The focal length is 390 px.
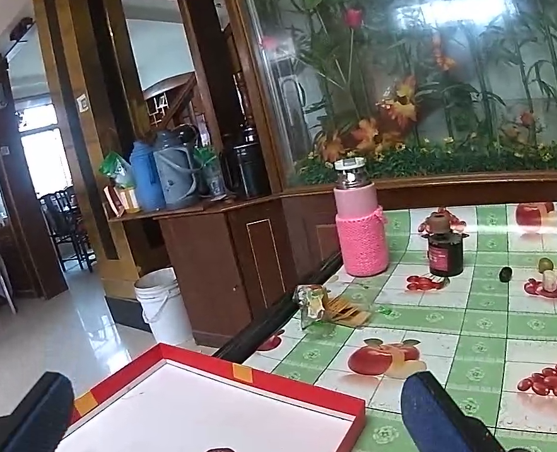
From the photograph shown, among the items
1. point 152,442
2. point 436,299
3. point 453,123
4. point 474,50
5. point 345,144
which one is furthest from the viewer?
point 345,144

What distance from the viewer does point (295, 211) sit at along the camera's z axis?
5.352 ft

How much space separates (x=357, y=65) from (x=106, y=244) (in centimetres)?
176.9

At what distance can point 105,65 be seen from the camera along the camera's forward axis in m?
2.023

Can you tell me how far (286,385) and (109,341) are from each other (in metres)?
2.189

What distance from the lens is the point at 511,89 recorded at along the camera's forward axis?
1.167m

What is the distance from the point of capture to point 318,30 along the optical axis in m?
1.425

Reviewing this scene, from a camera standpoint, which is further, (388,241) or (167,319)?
(167,319)

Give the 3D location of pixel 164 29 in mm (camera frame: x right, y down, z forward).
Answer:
(-1376, -2546, 4368)

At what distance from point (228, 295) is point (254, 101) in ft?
2.862

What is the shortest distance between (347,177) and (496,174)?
919mm

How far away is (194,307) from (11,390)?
1.259 metres

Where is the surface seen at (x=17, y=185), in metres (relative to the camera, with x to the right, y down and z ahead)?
(-2.456, -0.448, 3.084)

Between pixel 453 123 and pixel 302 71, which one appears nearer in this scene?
pixel 453 123

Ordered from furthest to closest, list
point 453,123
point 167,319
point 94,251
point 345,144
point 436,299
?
point 94,251
point 167,319
point 345,144
point 453,123
point 436,299

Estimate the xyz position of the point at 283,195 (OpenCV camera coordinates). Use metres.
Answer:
(0.022, -0.130, 1.627)

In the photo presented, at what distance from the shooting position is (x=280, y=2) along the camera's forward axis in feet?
4.801

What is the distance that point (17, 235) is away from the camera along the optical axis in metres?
3.165

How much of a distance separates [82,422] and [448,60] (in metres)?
1.471

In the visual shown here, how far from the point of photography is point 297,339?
0.480 m

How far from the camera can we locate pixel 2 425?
0.063 metres

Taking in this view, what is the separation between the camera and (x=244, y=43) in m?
1.523

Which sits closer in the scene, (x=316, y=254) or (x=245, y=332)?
(x=245, y=332)
